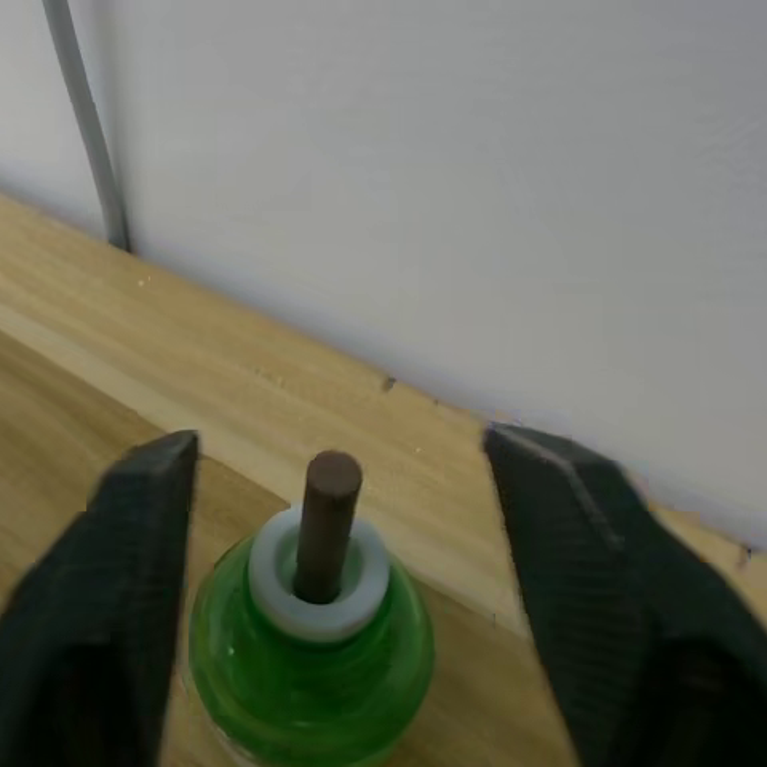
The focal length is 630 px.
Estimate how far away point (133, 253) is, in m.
0.248
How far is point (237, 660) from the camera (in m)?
0.097
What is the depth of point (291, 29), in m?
0.155
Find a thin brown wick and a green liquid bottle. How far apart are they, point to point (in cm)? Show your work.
Thin brown wick: at (331, 521), depth: about 8.7 cm
Green liquid bottle: at (307, 646), depth: about 9.2 cm
Offset across the image: about 2.0 cm
Depth offset = 9.2 - 8.7 = 0.5 cm
Total distance = sqrt(offset across the image^2 + depth offset^2) = sqrt(2.0^2 + 0.5^2) = 2.1 cm
